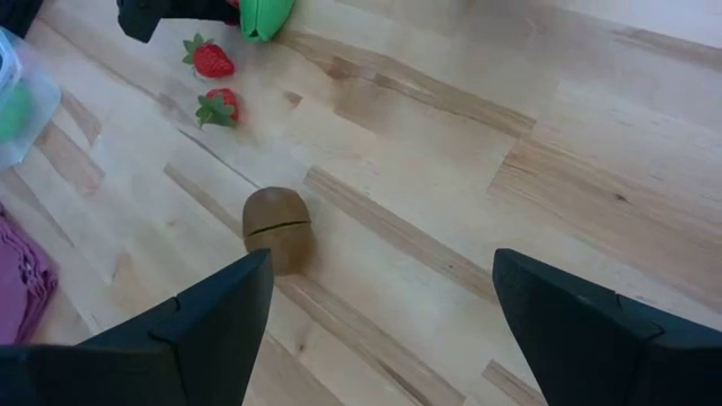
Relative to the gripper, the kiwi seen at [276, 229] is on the left.
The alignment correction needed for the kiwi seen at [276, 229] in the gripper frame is 0.067 m left and 0.051 m down.
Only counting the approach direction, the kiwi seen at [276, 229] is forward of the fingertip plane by 0.132 m.
